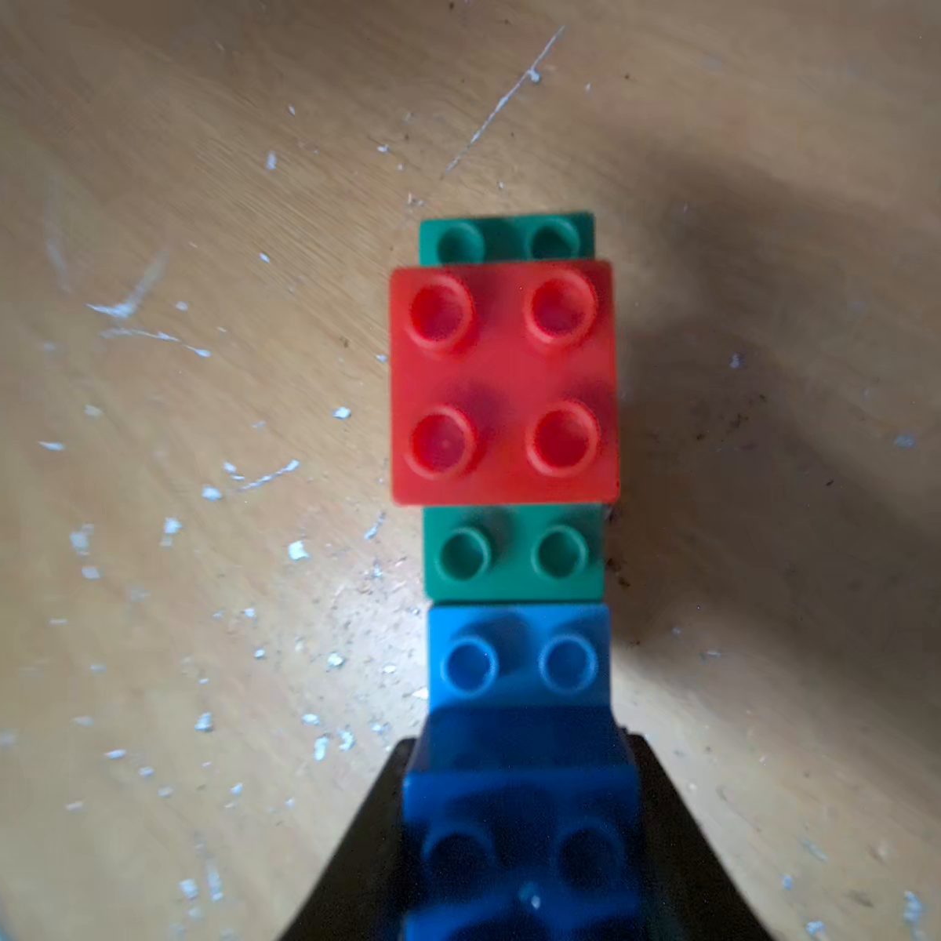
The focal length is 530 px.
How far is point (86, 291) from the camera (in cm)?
25.2
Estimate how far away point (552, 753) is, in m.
0.072
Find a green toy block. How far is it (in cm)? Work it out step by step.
Pixel: (498, 554)
Edges: (424, 554), (602, 552)
Span in the image = √((602 - 424)² + (554 - 552)²) = 178 px
Actual span ≈ 2.9 cm
Depth = focal length · actual span / span in the image = 530 · 2.9 / 178 = 8.6 cm
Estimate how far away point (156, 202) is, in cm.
23.8
